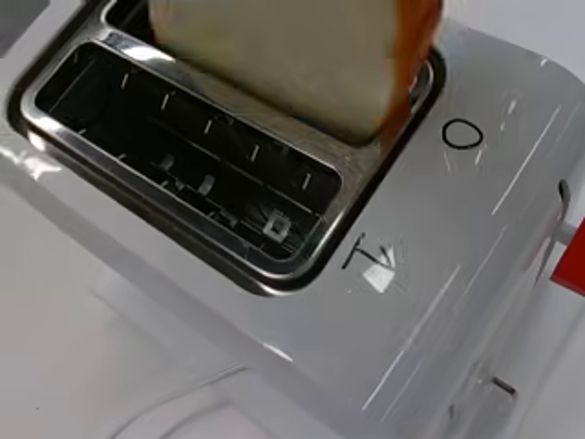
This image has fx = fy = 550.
does the spot at x=174, y=121 sit further than 10 centimetres away from the lens
Write 1 for yes and 0 for no.
Answer:
1
The bread slice located at x=293, y=55 — depth in centimetres? Leave out the unit.
Answer:
19.1
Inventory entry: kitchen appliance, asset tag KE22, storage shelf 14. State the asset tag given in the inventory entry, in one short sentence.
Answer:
The asset tag is KE22.
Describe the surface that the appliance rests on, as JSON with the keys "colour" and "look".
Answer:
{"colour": "white", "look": "plain and smooth"}
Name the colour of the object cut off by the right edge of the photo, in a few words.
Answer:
Bright red.
Depth reading at the spot at x=117, y=282 in centimetres? Leave out the unit.
Answer:
45.1
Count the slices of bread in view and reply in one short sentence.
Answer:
There is one slice of bread in view.
Give me the range from the camera to the spot at x=233, y=114. Report lengths in centimetres. Leave out the unit.
Answer:
21.1
